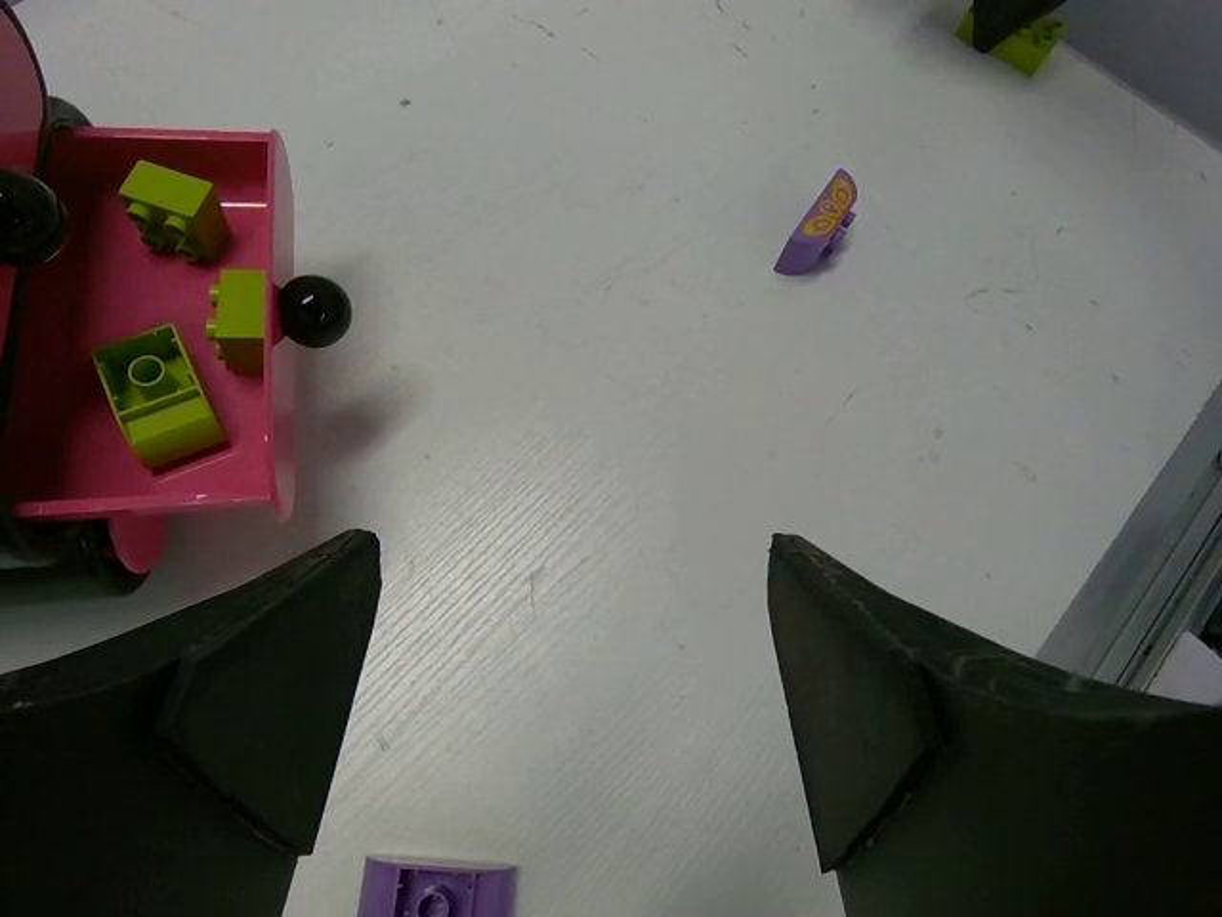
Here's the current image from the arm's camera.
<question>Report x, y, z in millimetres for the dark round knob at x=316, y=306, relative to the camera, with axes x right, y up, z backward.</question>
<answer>-114, 65, -304</answer>
